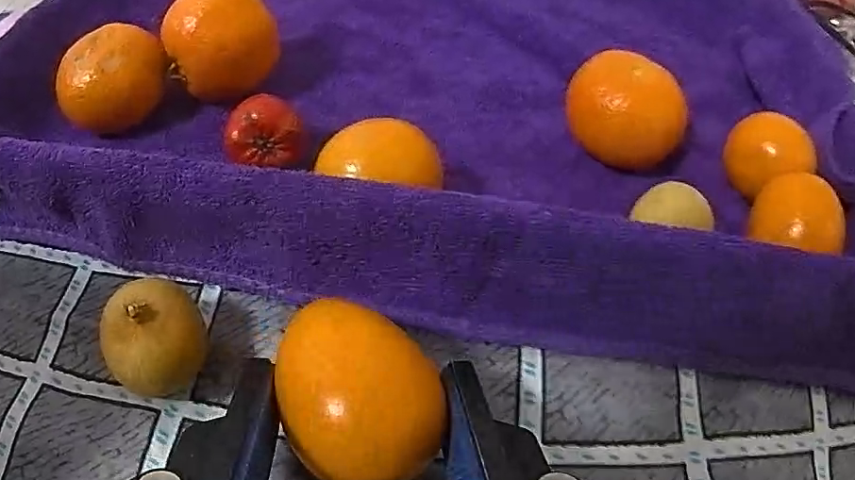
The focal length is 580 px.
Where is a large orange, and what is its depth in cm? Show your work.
Position in the image: (356, 388)
Endpoints: (296, 455), (412, 339)
Span in the image = √((412 − 296)² + (455 − 339)²) = 164 px
Real span ≈ 3.1 cm
Depth = focal length × real span / span in the image = 580 × 3.1 / 164 = 11.0 cm
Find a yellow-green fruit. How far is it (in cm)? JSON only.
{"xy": [151, 329], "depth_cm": 12.2}
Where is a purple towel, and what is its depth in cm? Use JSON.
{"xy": [455, 23], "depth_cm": 23.8}
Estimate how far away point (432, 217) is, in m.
0.124
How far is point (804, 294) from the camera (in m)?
0.110
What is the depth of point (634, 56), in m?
0.169
